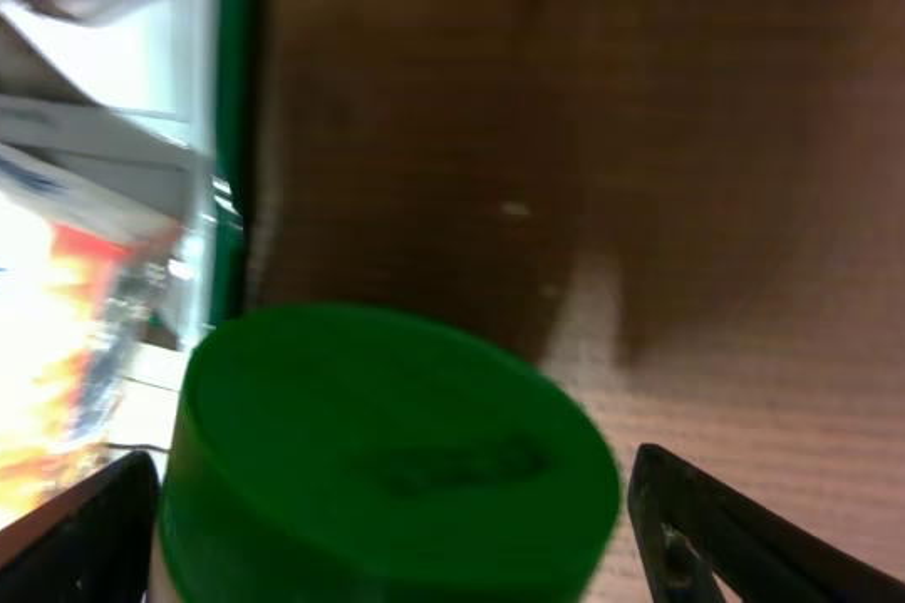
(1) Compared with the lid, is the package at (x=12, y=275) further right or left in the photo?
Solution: left
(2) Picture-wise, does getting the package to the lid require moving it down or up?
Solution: down
